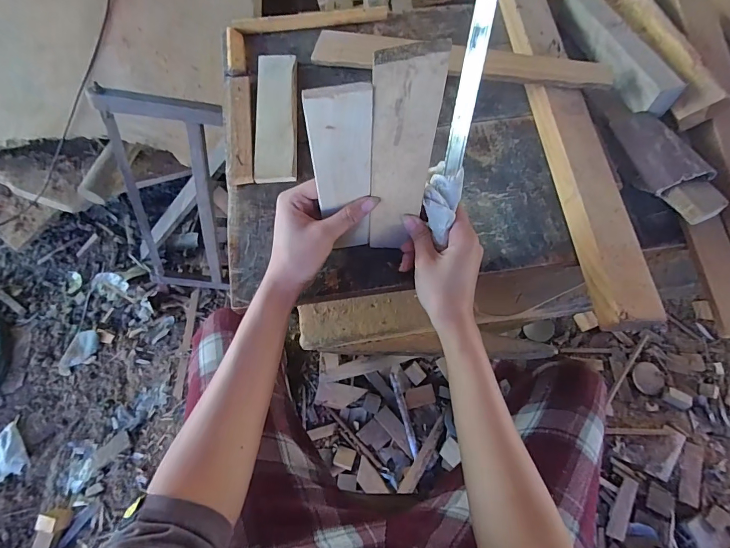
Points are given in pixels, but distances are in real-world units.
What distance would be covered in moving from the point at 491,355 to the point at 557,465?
149 mm

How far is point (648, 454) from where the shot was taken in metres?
0.974

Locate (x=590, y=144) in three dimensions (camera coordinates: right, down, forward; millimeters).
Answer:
(252, -145, 434)

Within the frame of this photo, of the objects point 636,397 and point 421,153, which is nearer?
point 421,153

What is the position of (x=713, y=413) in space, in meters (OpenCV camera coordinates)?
(0.919, 0.368, 1.021)

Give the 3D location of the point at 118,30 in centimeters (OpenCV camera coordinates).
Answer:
(-64.4, -63.6, 101.4)

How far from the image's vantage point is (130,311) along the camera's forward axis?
43.97 inches

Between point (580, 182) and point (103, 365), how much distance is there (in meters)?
1.192

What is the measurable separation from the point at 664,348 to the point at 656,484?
0.384m

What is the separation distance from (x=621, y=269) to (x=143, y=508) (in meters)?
0.464

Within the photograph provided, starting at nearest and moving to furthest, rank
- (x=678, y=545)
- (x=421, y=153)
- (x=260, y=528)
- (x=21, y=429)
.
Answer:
(x=421, y=153) → (x=260, y=528) → (x=678, y=545) → (x=21, y=429)

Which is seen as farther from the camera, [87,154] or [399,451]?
[87,154]

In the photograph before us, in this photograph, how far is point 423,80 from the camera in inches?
10.26

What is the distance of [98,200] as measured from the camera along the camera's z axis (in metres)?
1.034

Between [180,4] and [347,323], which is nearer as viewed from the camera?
[347,323]

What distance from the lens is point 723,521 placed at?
2.942ft

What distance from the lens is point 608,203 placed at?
40.9cm

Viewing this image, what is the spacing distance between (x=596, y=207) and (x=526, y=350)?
0.204m

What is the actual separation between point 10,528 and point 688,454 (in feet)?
5.393

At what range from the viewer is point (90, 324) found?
1111 millimetres

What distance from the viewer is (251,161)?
0.464 meters

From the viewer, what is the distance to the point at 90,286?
3.869 feet

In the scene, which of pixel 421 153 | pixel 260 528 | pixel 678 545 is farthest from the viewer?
pixel 678 545
